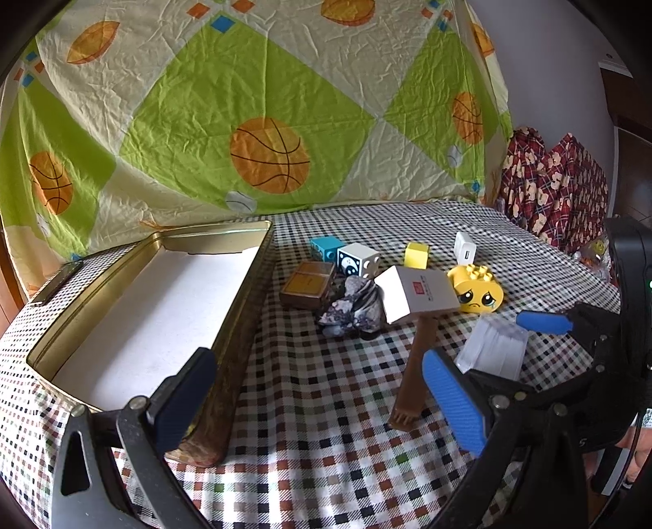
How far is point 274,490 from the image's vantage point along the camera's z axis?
0.317ft

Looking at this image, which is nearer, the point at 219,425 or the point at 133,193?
the point at 219,425

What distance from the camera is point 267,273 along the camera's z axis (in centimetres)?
27.5

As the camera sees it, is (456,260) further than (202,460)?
Yes

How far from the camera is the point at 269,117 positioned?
39.5 cm

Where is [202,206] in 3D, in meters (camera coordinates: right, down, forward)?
(-0.240, -0.150, 0.462)

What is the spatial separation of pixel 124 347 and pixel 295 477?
0.632ft

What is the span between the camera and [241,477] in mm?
102

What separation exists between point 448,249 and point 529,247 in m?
0.220

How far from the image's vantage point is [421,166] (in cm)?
53.9

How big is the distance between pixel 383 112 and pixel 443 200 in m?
0.288

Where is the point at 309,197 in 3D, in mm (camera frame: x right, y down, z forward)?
(-20, -171, 511)

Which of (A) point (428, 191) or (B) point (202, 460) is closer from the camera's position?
(B) point (202, 460)

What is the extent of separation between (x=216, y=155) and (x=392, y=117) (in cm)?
38.6

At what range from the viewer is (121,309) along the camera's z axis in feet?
0.736

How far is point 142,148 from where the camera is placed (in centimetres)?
34.1

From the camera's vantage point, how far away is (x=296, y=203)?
1.685 ft

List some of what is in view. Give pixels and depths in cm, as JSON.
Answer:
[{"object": "gold tin", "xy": [245, 326], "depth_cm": 18.6}]
